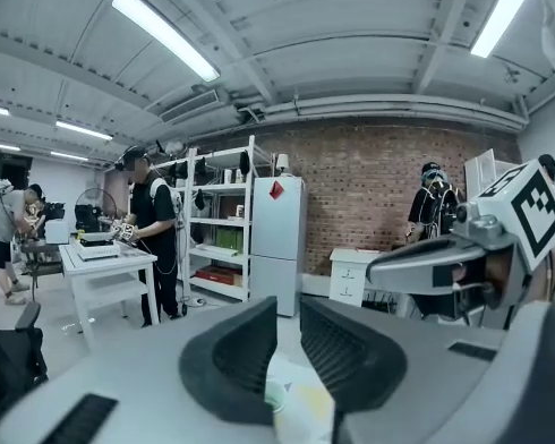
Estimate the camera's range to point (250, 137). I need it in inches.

69.8 inches

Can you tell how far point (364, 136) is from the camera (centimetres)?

192.3 centimetres

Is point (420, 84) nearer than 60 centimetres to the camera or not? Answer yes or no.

No

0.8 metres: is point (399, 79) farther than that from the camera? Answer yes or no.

Yes

